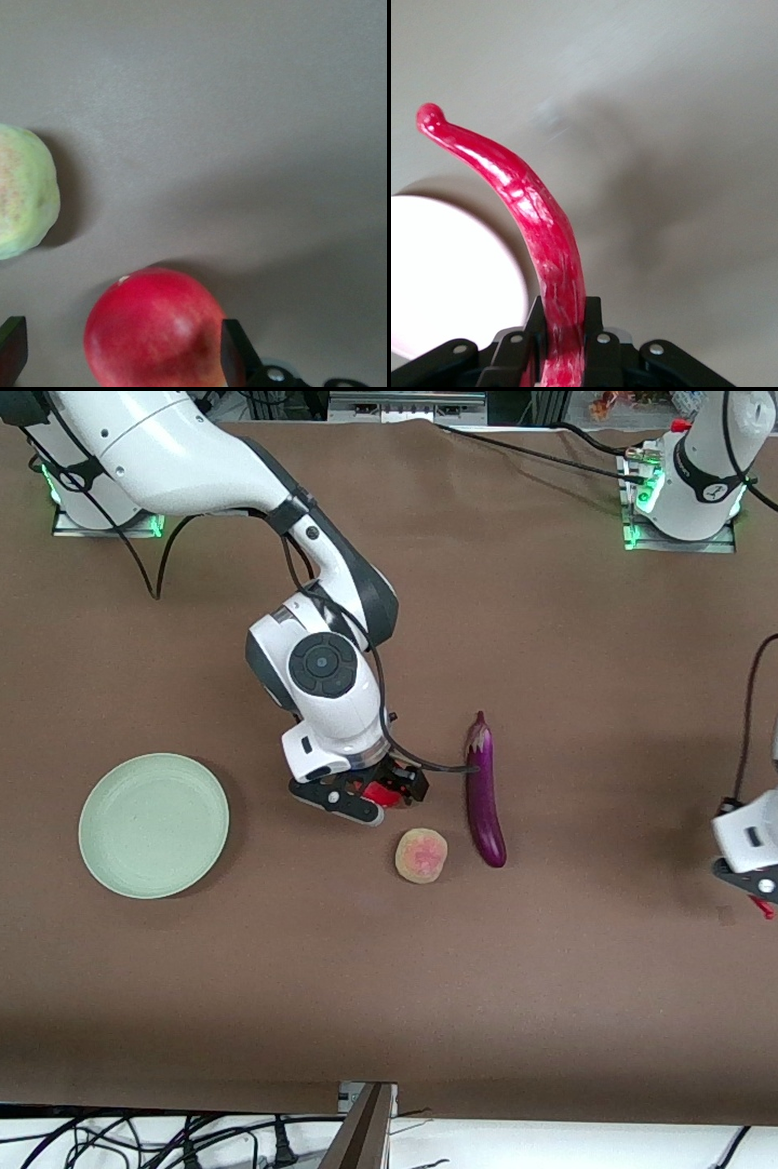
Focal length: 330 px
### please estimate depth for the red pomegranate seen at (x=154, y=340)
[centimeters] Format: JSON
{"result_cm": 14.8}

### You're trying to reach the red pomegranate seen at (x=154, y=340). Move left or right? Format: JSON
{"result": "right"}

